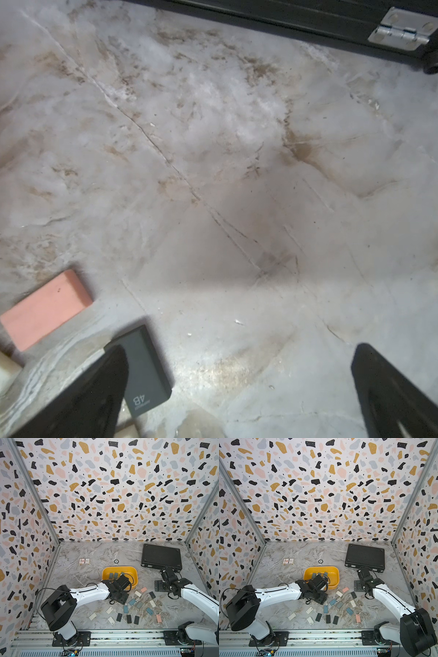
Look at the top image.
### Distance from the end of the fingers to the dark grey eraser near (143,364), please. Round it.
Roughly 3 in.

